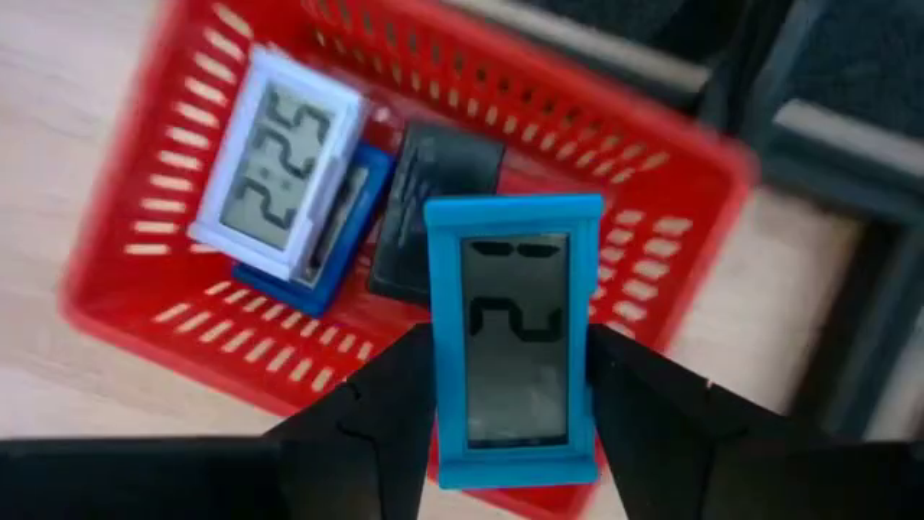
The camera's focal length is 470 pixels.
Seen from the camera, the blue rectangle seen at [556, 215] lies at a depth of 4 inches.
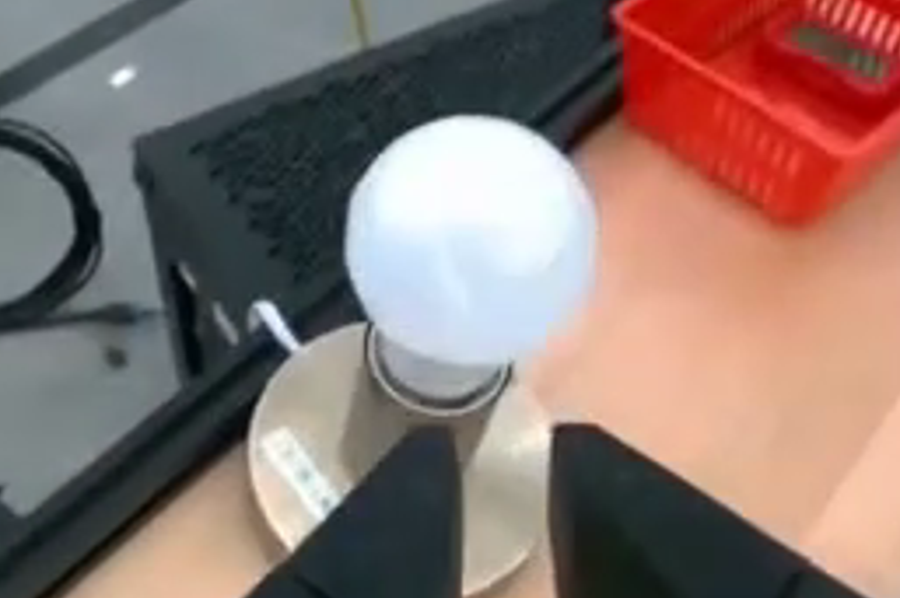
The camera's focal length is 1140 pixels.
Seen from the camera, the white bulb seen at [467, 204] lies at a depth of 9 inches.
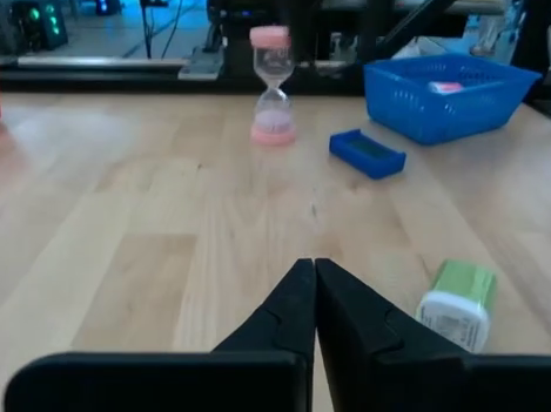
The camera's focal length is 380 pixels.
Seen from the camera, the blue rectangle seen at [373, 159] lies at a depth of 12 inches.
